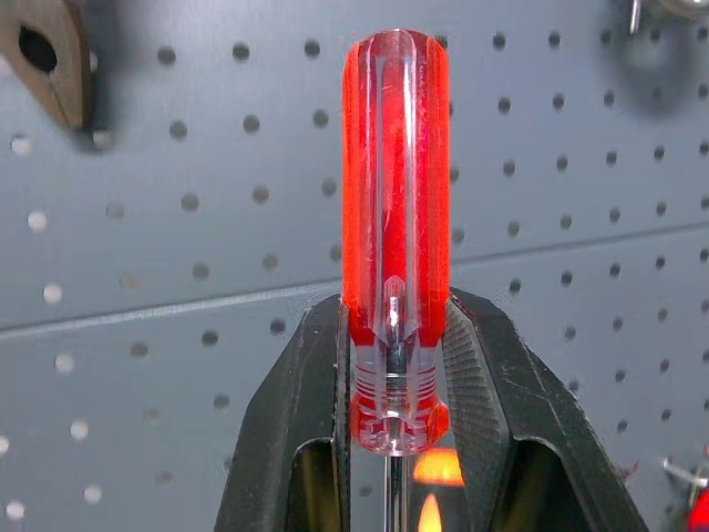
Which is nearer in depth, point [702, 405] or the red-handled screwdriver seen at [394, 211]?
red-handled screwdriver seen at [394, 211]
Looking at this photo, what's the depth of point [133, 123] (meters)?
0.157
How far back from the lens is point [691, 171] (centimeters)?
20.6
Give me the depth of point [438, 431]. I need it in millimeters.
103
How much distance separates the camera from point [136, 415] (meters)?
0.171
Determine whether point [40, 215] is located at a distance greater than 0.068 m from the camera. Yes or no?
Yes
